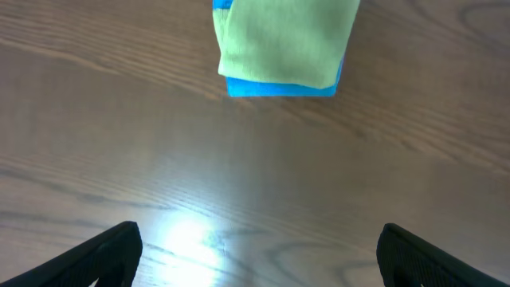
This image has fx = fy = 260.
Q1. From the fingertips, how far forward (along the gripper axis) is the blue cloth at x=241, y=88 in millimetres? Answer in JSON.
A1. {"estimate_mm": 281}

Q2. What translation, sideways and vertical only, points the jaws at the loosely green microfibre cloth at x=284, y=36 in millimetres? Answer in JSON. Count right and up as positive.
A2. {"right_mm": 32, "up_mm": 52}

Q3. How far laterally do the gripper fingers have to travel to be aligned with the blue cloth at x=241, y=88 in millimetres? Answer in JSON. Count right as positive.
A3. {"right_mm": -20}

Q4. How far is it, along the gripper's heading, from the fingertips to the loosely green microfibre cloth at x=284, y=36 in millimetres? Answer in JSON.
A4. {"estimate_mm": 252}

